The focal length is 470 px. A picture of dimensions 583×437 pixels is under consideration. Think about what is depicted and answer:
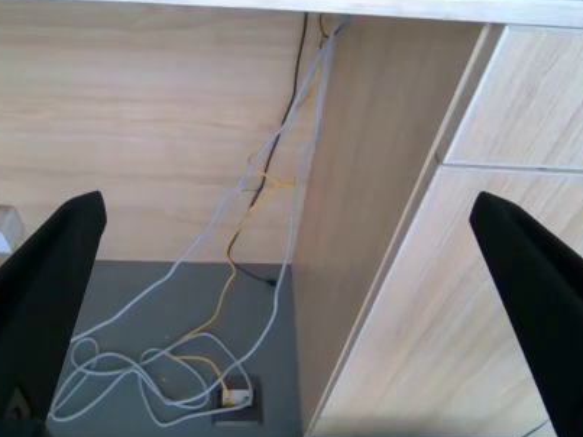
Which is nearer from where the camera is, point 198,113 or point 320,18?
point 320,18

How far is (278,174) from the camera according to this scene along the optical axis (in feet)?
3.529

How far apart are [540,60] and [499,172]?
0.351 ft

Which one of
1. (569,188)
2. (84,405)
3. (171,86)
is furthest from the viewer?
(84,405)

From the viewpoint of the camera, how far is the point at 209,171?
107.1 cm

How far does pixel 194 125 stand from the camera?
98.0 centimetres

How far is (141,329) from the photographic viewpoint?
1.168 meters

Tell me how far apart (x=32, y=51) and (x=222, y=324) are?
2.352 feet

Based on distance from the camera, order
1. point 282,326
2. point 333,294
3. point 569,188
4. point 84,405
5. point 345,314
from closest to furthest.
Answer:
point 569,188, point 345,314, point 333,294, point 84,405, point 282,326

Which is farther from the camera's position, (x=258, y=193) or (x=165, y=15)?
(x=258, y=193)

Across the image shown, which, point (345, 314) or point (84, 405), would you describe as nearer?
point (345, 314)

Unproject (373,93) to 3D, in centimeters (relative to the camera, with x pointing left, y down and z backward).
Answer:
(-10.2, -15.4, -61.9)

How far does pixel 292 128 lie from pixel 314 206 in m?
0.163

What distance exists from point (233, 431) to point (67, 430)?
35.6cm

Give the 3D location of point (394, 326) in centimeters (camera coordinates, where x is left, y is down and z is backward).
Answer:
(-13.1, 13.8, -63.7)

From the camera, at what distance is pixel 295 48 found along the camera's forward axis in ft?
2.857

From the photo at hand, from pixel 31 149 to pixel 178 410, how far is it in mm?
646

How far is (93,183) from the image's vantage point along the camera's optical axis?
3.562 feet

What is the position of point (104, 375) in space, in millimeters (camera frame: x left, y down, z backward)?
(424, 359, -1092)

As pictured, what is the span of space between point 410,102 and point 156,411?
87.7cm

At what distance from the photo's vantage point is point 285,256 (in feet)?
4.259

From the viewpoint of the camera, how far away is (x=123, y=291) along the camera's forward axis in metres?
1.224

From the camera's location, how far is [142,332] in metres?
1.163
